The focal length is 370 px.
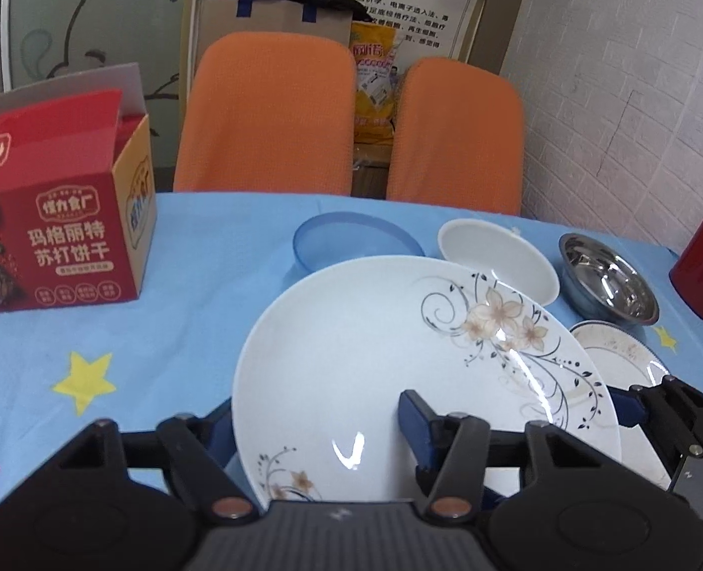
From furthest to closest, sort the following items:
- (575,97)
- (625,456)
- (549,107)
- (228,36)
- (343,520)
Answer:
1. (549,107)
2. (575,97)
3. (228,36)
4. (625,456)
5. (343,520)

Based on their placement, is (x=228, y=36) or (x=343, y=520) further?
(x=228, y=36)

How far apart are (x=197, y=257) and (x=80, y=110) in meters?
0.17

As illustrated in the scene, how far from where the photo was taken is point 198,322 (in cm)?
25.6

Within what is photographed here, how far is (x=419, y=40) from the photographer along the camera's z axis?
3.574 feet

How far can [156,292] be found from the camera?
0.881 feet

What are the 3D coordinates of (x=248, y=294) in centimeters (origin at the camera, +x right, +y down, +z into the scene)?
(-8.0, 0.7, 28.6)

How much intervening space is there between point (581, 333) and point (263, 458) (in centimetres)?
29.3

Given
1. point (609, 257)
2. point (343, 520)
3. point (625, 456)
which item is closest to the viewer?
point (343, 520)

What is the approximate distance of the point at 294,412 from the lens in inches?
5.94

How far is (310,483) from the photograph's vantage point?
0.13 metres

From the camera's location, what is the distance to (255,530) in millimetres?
51

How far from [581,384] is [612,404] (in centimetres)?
2.2

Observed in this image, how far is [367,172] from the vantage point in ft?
3.54

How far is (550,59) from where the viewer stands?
90.0cm

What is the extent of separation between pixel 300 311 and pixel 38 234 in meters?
0.20

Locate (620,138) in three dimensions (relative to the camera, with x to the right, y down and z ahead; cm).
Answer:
(66.9, -37.7, 70.1)

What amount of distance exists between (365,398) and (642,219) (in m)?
0.86

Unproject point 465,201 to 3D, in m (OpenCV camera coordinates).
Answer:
(0.298, -0.221, 0.933)

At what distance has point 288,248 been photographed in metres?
0.34

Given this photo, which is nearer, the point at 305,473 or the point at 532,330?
the point at 305,473

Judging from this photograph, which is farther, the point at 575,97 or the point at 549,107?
the point at 549,107

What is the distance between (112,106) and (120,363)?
173mm
